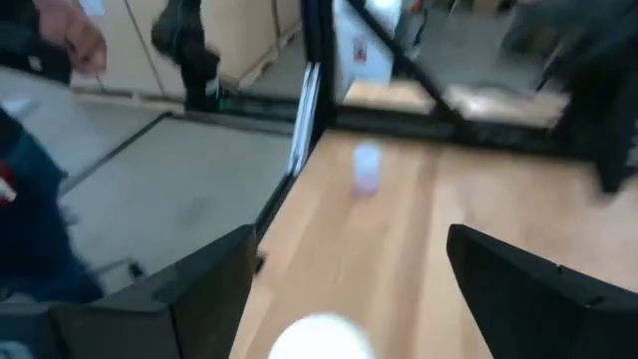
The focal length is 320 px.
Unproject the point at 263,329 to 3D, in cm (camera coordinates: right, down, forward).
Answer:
(-5.3, 13.8, 30.0)

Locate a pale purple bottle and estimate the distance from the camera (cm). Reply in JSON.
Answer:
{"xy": [368, 167], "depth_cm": 39.5}

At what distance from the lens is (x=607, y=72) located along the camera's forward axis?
0.177m

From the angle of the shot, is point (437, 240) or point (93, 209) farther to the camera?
point (93, 209)

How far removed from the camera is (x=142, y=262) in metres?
1.339

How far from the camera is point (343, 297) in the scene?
318mm

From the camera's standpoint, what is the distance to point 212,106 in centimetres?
59.1

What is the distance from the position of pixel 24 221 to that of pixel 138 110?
2.043 m

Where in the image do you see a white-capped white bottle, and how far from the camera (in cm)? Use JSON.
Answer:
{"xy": [319, 342], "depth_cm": 16.4}

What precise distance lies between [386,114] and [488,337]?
0.470 m

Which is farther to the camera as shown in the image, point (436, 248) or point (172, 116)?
point (172, 116)

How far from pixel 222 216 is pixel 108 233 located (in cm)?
52.6

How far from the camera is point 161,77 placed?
216.5 centimetres

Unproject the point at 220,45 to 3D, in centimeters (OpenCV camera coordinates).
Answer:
(-64.9, -88.0, 208.4)

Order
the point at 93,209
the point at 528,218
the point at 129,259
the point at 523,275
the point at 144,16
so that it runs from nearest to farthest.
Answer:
the point at 523,275
the point at 528,218
the point at 129,259
the point at 93,209
the point at 144,16

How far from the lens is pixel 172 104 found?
7.630 ft

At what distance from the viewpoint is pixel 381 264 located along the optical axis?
343 mm

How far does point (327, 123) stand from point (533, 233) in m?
0.324

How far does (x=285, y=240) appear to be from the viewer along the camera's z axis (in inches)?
14.79
